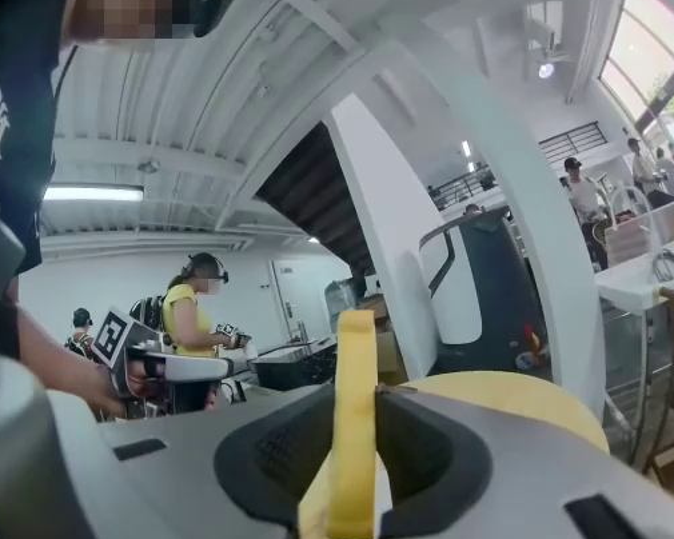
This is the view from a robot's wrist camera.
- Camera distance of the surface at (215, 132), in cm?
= 160.1
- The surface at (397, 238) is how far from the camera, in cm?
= 150.5
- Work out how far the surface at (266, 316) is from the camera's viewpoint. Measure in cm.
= 346.4
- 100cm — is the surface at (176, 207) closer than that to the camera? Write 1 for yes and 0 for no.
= 0
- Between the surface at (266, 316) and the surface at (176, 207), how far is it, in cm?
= 222.1
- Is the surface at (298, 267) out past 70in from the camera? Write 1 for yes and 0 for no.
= 1
